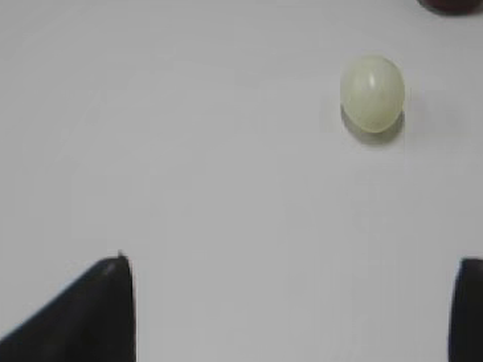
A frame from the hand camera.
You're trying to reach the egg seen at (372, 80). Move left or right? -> Right.
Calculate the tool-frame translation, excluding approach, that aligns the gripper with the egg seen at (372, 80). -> 6.1 centimetres right / 5.4 centimetres down.
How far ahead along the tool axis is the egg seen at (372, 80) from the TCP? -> Roughly 32.8 centimetres.
